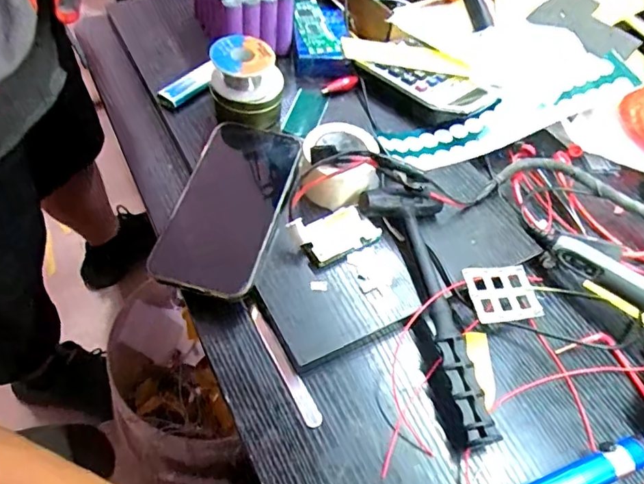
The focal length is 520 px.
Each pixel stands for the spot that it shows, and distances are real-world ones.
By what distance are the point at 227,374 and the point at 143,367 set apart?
46.2 cm

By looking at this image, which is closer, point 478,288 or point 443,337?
point 443,337

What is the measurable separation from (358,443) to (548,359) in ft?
0.552

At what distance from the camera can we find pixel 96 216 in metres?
1.036

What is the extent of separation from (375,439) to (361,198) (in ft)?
0.607

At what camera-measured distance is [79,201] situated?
0.976 metres

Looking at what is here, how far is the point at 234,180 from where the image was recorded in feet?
1.840

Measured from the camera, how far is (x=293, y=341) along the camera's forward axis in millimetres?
369

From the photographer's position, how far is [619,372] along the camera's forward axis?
39.7 centimetres

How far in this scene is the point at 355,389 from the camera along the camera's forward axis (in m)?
0.369

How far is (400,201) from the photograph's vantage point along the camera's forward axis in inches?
16.80

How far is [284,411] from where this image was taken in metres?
0.351

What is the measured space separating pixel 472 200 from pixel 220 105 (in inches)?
9.46

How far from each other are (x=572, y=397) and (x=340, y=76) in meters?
0.363

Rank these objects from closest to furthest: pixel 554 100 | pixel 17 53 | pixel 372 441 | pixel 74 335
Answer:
pixel 372 441, pixel 17 53, pixel 554 100, pixel 74 335

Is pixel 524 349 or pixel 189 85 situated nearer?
pixel 524 349

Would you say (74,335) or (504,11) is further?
(74,335)

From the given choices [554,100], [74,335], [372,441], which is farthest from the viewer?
[74,335]

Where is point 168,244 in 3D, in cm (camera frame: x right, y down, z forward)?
(-18.9, 0.3, 64.0)

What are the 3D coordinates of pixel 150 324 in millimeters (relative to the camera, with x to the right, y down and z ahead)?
(-255, 123, 772)

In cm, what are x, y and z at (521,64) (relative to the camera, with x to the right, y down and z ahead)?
(19.9, -17.7, 52.1)

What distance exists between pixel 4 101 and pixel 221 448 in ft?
1.643

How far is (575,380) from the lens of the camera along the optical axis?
391mm
